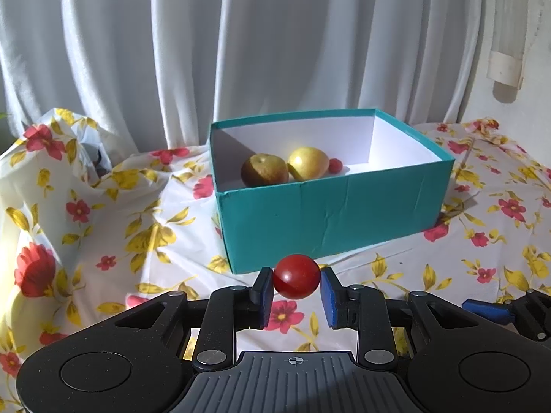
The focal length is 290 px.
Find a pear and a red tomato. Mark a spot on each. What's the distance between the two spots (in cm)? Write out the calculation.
Pear: pixel (261, 170), depth ≈ 39.5 cm
Red tomato: pixel (297, 274), depth ≈ 13.6 cm
Difference across the image ≈ 9.6 cm
Depth difference = 39.5 - 13.6 = 25.9 cm
Straight-line distance = √(difference across the image² + depth difference²) = √(9.6² + 25.9²) = 27.6 cm
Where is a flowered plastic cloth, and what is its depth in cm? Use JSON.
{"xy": [84, 247], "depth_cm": 33.0}
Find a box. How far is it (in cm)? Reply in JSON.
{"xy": [388, 192], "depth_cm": 30.3}
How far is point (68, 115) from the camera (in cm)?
37.5
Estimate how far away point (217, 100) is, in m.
0.51
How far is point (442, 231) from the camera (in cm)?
36.9
